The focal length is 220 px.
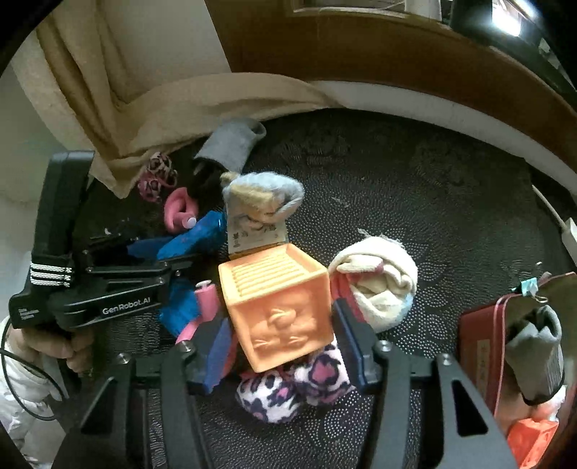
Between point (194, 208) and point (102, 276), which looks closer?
point (102, 276)

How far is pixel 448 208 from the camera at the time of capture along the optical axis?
184 mm

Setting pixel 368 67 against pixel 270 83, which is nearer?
pixel 368 67

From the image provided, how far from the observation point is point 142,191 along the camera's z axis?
0.248m

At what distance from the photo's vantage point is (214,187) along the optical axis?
0.710 feet

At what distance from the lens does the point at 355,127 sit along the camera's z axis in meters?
0.255

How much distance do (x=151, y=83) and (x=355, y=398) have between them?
0.525 m

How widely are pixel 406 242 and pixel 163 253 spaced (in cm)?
22.9

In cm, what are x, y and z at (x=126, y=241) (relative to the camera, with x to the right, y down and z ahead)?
(-15.4, -0.5, 17.6)

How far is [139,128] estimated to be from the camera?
26.7 centimetres

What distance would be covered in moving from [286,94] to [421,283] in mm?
290

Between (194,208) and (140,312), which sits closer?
(140,312)

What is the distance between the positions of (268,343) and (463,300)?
17.3 cm

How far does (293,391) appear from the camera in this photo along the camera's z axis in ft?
0.405

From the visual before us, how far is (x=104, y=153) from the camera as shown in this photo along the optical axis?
0.246 meters

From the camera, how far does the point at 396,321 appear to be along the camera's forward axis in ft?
0.429

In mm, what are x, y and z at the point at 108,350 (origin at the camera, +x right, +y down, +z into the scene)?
(-220, 131, 189)

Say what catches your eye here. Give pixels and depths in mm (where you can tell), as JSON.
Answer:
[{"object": "cream sock ball", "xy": [378, 285], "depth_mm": 135}, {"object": "red container", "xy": [479, 346]}, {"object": "orange toy cube", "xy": [277, 307], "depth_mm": 108}, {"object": "grey sock", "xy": [537, 346]}]
